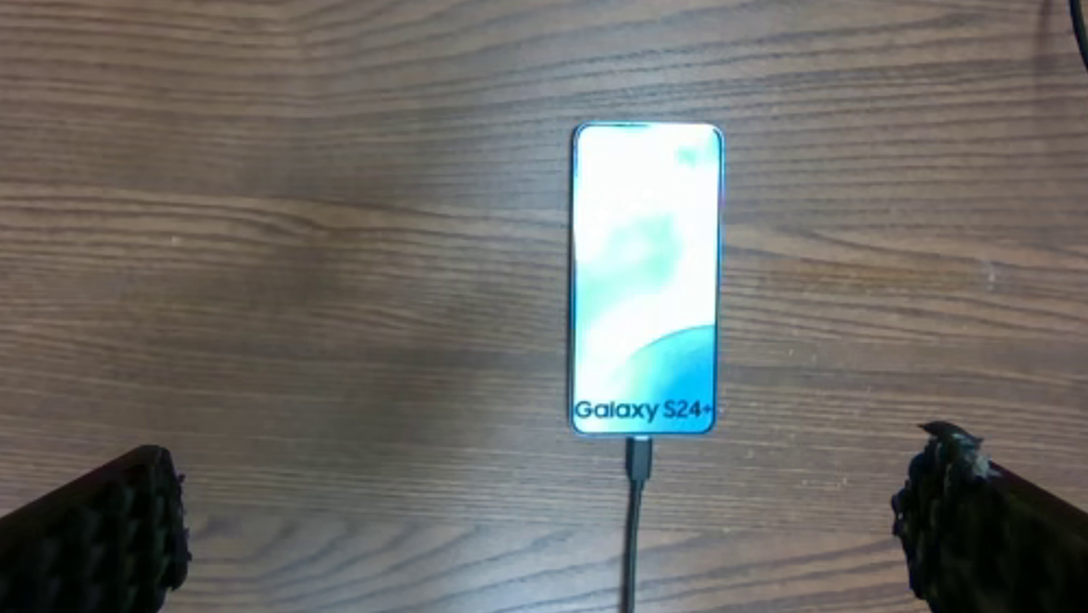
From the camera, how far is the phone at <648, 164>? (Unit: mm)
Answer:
The phone at <648, 164> sits about 355 mm away.
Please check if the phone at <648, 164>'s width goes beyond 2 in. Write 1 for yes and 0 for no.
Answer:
1
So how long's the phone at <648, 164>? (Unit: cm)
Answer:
Around 15.7 cm, longest side.
